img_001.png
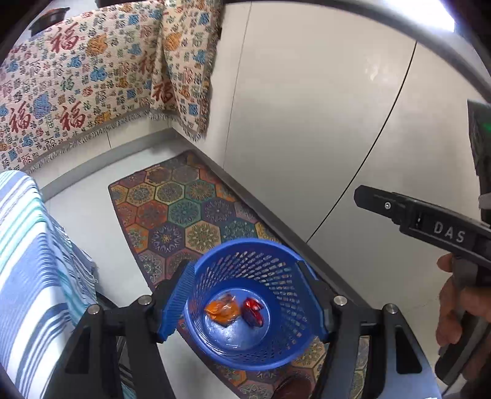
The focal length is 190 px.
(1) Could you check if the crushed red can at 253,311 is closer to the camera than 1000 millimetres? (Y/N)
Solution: Y.
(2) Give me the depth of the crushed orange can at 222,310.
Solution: About 451 millimetres.
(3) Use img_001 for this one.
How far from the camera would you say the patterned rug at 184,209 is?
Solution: About 707 millimetres.
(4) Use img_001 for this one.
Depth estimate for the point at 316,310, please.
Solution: About 69 millimetres.
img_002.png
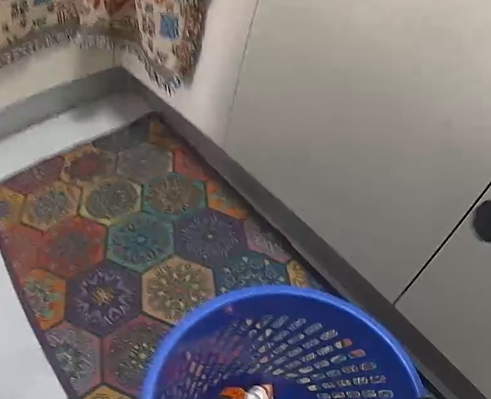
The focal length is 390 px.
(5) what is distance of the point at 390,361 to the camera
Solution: About 333 millimetres.
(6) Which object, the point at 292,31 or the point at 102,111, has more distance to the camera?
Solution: The point at 102,111.
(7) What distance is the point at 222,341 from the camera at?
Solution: About 380 millimetres.
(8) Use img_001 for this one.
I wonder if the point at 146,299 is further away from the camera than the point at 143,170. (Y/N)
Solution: N.
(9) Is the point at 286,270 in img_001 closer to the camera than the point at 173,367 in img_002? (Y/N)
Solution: N.
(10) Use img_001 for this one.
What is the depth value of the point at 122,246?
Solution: About 554 millimetres.
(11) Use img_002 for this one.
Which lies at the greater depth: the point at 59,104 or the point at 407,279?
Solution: The point at 59,104.
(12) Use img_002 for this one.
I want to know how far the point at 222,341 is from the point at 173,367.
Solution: About 73 millimetres.
